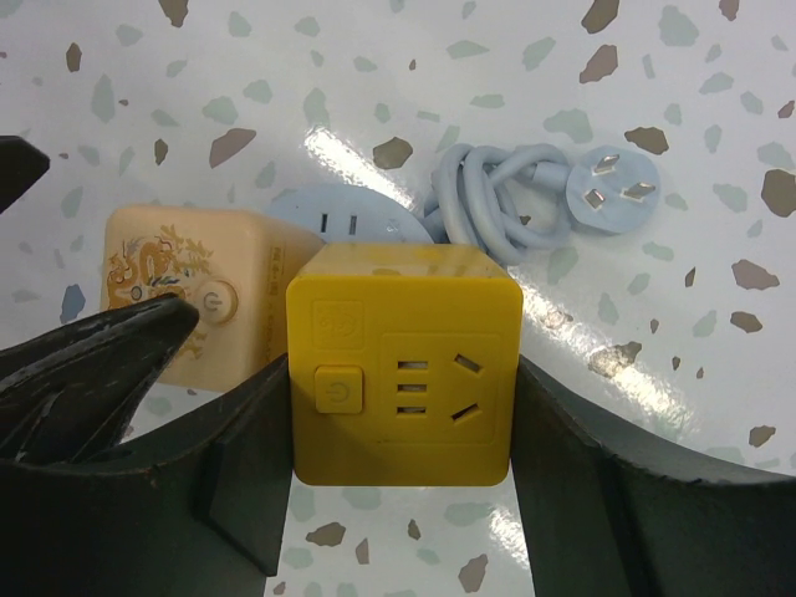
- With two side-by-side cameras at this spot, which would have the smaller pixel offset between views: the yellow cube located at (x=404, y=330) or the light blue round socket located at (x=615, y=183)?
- The light blue round socket.
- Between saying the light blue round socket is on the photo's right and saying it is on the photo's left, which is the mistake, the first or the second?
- The second.
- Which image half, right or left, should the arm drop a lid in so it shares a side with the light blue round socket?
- Right.
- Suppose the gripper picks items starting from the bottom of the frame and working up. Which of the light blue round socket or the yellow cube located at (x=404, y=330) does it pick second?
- The light blue round socket.
